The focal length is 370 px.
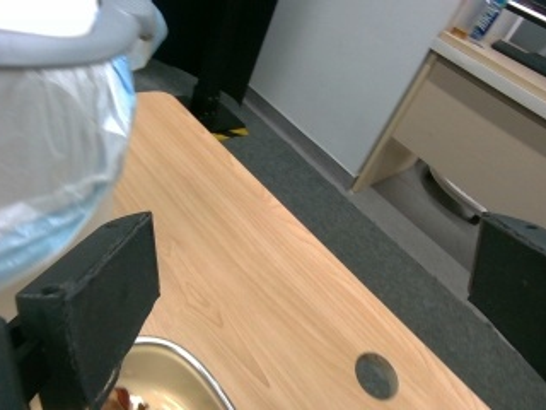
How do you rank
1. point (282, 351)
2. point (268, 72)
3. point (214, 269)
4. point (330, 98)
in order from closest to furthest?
point (282, 351), point (214, 269), point (330, 98), point (268, 72)

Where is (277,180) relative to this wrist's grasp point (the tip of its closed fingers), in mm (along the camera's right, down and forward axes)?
(8, -111, 1448)

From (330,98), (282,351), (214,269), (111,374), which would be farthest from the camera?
(330,98)

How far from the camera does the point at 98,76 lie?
0.173 m

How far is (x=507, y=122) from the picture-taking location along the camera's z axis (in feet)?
3.839

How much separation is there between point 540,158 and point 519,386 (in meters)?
0.738

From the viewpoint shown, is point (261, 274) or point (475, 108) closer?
point (261, 274)

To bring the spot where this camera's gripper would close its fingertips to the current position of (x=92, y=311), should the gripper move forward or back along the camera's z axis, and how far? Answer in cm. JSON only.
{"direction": "back", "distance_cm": 4.7}

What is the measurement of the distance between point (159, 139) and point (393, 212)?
4.300ft

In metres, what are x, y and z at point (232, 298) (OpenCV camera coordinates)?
(-0.042, 0.099, 0.395)

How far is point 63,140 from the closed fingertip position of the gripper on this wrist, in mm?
136

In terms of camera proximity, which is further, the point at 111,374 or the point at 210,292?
the point at 210,292

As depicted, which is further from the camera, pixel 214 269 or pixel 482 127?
pixel 482 127

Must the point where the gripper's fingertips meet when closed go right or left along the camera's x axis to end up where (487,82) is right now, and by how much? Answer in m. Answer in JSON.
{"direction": "right", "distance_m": 0.679}

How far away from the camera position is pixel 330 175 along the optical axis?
1.694 m

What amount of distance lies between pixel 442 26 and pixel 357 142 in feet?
1.741

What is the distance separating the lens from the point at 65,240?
0.202 metres

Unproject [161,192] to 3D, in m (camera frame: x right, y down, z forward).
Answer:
(-0.141, -0.016, 0.473)

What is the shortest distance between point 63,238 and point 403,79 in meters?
1.392

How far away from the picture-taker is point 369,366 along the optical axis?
38.7 centimetres

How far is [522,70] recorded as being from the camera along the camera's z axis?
3.949 feet

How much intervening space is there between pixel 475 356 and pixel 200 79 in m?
1.509

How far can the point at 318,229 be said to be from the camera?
1415mm

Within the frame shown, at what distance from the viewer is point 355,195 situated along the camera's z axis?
1658 mm

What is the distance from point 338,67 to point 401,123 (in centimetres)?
35.6

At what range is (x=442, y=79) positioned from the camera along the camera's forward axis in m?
1.275

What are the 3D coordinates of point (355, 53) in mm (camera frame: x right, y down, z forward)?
(329, -600, 1460)
